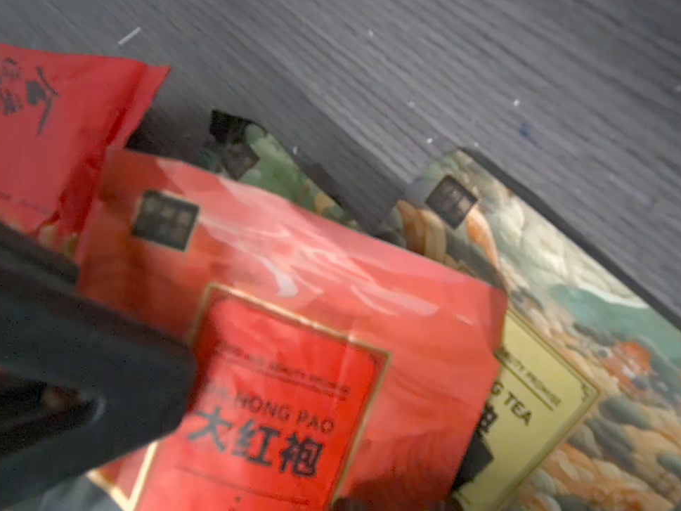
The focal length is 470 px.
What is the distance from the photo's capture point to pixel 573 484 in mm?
85

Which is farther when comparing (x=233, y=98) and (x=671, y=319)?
(x=233, y=98)

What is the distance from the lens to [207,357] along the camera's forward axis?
0.093 m

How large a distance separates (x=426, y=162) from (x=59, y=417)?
8.0 centimetres

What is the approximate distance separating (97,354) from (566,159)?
0.091 m

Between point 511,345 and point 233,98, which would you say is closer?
point 511,345

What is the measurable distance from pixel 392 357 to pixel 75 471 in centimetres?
5.3

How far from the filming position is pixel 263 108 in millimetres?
126

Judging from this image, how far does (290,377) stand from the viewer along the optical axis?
90 millimetres

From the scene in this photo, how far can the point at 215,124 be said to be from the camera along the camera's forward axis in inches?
5.01

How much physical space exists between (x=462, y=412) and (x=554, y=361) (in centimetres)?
2.0

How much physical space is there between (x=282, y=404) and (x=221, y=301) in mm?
21

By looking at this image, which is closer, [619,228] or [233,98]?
[619,228]

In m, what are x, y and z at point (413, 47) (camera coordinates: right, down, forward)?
(0.018, -0.046, 0.111)

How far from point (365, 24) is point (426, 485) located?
98 mm

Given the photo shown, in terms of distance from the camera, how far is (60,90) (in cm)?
12.8

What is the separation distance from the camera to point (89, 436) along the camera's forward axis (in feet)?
0.265

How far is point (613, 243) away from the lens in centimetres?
8.9

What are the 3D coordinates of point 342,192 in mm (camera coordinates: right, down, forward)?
(1, -14, 115)

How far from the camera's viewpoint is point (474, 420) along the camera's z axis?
0.088m

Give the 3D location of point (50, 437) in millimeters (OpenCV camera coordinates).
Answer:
(-42, 25, 78)
